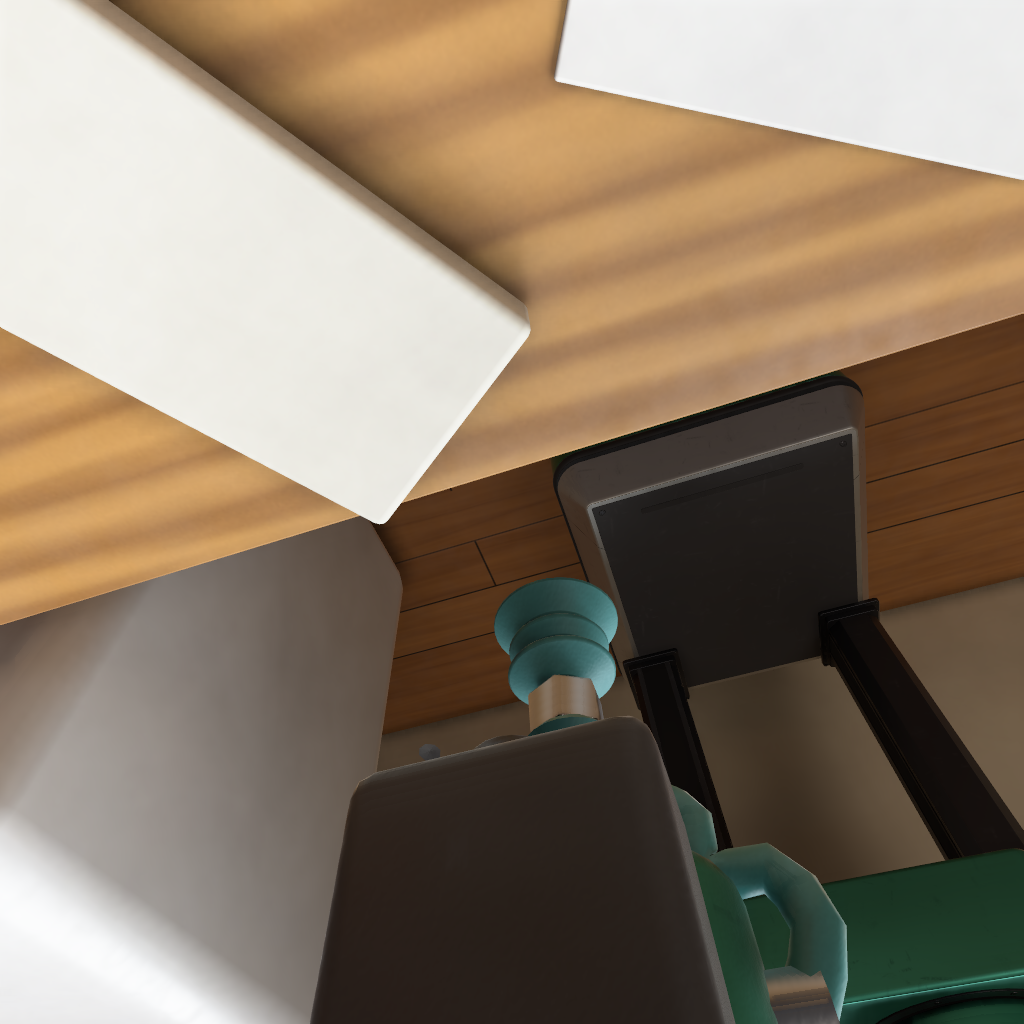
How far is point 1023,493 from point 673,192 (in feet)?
4.616

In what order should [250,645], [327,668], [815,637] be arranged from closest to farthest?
[250,645] < [327,668] < [815,637]

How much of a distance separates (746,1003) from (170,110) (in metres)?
0.310

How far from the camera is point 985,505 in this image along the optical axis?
1343 millimetres

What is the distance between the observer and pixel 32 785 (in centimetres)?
47.6

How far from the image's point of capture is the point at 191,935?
575 millimetres

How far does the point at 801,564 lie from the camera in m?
1.084

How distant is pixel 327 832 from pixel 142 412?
651mm

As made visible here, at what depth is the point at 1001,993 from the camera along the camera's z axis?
0.521 meters

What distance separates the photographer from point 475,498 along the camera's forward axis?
4.223 ft

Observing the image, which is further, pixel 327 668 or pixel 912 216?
pixel 327 668

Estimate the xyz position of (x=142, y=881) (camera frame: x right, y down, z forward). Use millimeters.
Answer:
(-303, 303, 542)

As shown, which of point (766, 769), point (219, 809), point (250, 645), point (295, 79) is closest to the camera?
point (295, 79)

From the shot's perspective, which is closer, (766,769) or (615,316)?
(615,316)

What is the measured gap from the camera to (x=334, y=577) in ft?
3.426

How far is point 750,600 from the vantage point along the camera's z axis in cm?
112.7

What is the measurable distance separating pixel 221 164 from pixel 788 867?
0.293 meters

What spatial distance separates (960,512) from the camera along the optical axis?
135.1 centimetres

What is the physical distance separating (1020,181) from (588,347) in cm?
21.0

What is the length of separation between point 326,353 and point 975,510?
4.828 ft

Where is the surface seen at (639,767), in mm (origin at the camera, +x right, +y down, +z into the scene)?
(11, 23, 59)

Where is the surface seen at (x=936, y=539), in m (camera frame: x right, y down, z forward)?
(0.894, 0.058, 1.390)

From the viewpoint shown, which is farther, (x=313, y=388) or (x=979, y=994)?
(x=979, y=994)
